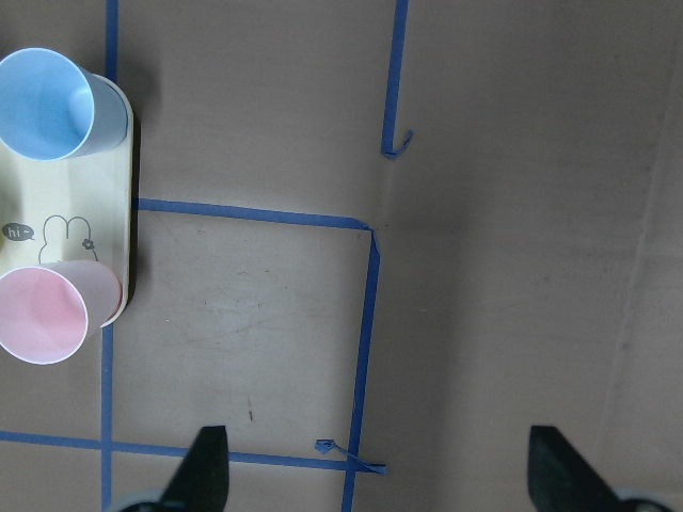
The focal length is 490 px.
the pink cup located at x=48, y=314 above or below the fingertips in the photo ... Above.
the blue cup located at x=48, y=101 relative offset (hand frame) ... 10.0 in left / 6.1 in up / 10.1 in forward.
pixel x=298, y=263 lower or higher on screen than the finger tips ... Higher.
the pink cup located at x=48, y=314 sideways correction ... 10.5 in left.
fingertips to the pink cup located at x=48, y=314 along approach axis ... 10.3 in.
